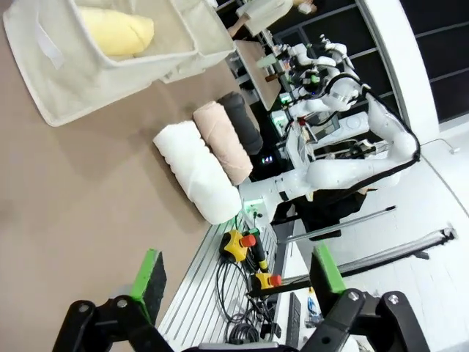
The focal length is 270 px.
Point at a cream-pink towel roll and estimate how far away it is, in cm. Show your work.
Pixel: (215, 127)
Opposite edges: (204, 105), (242, 181)
Size in the image = √((242 - 204)² + (181 - 105)²) = 85 px
Physical size ≈ 21.1 cm
Distance from the camera = focal length × physical size / size in the image = 270 × 21.1 / 85 = 67.0 cm
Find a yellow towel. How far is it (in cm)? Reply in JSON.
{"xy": [119, 33], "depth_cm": 37.6}
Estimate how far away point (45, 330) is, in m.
0.196
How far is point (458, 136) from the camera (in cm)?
345.4
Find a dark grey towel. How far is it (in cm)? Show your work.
Pixel: (250, 137)
Opposite edges: (227, 94), (259, 151)
Size in the image = √((259 - 227)² + (151 - 94)²) = 65 px
Physical size ≈ 20.3 cm
Distance from the camera = focal length × physical size / size in the image = 270 × 20.3 / 65 = 84.3 cm
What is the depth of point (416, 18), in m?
2.980
